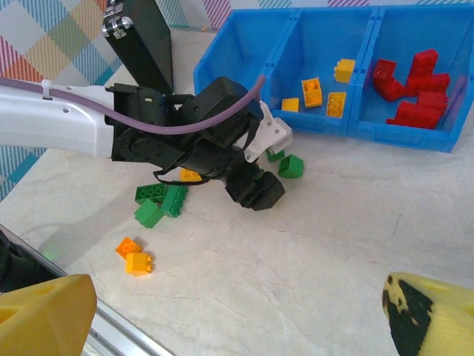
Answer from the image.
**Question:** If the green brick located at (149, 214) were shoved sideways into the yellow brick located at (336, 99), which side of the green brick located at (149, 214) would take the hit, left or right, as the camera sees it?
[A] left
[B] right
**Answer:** [B] right

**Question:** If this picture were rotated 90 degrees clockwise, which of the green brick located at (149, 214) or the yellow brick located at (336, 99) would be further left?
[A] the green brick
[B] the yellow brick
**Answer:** [A] the green brick

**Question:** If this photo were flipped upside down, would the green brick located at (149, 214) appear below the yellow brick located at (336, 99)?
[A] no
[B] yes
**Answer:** [A] no

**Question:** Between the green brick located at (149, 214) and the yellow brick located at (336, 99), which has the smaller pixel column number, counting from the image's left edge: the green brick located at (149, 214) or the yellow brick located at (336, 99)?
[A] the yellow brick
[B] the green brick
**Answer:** [B] the green brick

